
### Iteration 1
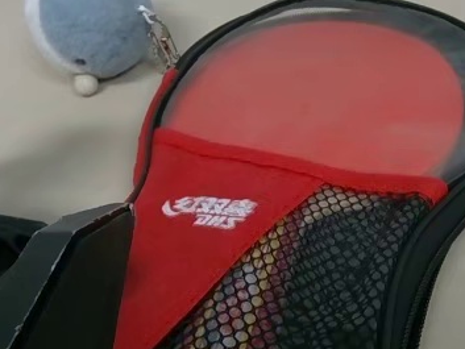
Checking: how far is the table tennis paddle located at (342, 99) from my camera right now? 258 mm

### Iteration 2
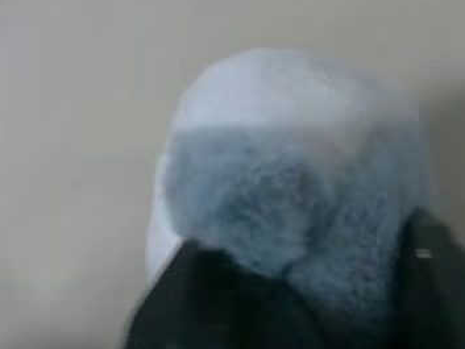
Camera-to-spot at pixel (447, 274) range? 69 mm
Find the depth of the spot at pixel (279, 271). 75 mm

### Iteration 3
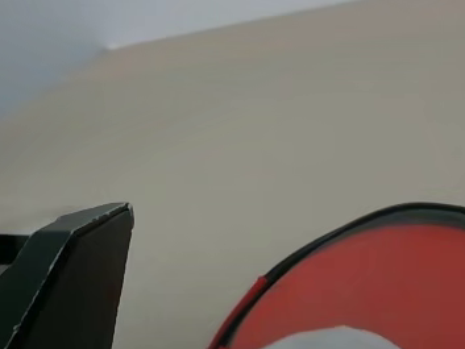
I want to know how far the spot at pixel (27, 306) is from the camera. 64 mm
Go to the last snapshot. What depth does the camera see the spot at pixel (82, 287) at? 77 mm
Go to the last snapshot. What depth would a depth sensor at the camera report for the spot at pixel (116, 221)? 93 mm
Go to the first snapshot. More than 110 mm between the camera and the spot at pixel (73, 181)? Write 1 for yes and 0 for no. 1
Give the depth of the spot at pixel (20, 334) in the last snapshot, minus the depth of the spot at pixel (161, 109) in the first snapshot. -202 mm
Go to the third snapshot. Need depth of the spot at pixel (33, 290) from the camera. 66 mm
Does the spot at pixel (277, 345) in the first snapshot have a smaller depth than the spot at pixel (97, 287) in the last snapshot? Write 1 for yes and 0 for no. 0
